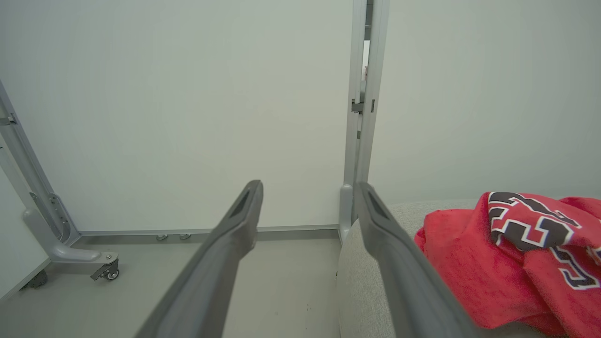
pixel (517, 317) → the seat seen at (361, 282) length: 18.1 cm
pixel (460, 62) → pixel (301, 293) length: 71.6 cm
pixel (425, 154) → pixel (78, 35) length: 93.3 cm
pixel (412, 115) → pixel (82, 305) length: 102.9 cm
